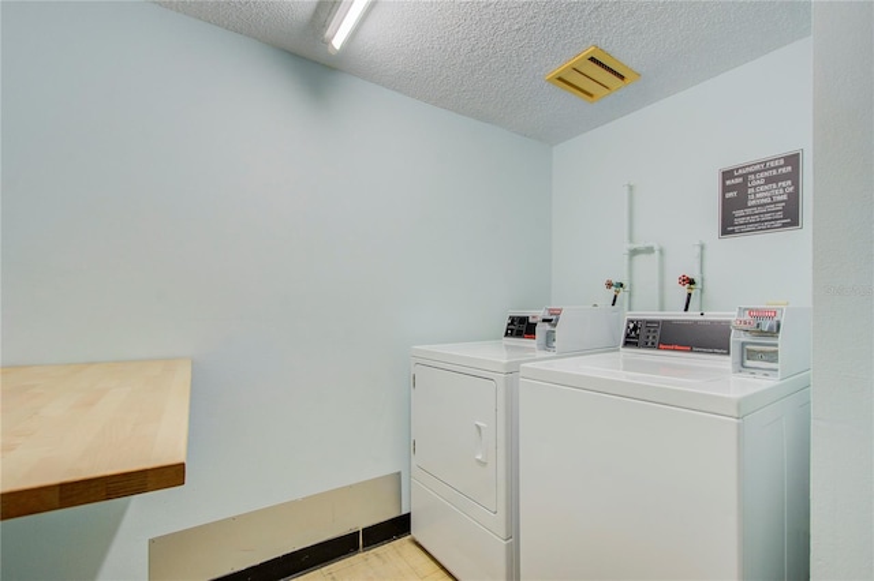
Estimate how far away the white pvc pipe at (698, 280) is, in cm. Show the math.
Edges: (699, 241), (698, 312)
Actual size ~ 37.6 cm
Apparent size = sqrt((699 - 698)**2 + (312 - 241)**2) = 71 px
Focal length ~ 390 px
Depth = focal length * actual size / apparent size = 390 * 37.6 / 71 = 206.5 cm
